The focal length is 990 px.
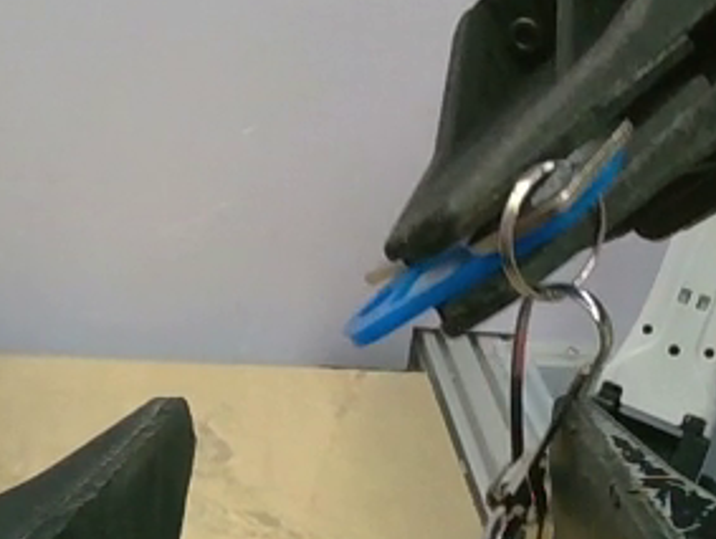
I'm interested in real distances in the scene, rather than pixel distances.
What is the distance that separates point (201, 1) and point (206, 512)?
1.118ft

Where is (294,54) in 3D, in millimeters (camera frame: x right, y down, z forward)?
(-44, -153, 704)

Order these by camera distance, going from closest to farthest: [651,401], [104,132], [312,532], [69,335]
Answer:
1. [651,401]
2. [312,532]
3. [104,132]
4. [69,335]

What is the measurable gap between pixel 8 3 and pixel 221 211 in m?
0.206

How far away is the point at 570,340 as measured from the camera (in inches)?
34.22

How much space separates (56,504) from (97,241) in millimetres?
675

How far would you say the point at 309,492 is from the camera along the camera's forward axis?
0.664 meters

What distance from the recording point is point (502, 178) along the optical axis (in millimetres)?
127

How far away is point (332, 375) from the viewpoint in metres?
0.786

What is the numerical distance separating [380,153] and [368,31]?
0.094 m

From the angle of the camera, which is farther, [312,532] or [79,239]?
[79,239]

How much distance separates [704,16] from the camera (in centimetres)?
13.3

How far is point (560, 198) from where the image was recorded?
0.128 meters

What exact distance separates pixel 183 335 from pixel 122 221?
0.359ft

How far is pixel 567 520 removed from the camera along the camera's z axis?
0.417ft

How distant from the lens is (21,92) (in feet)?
2.277

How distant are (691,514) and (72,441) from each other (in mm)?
622

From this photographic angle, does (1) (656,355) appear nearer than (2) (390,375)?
Yes

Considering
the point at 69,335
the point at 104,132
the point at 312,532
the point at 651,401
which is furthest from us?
the point at 69,335

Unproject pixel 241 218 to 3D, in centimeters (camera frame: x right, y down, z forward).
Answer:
(-8.8, -3.9, 76.1)

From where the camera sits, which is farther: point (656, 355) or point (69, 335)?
point (69, 335)

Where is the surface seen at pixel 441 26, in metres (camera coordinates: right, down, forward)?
(0.061, -0.176, 0.708)

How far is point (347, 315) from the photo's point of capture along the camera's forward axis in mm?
813
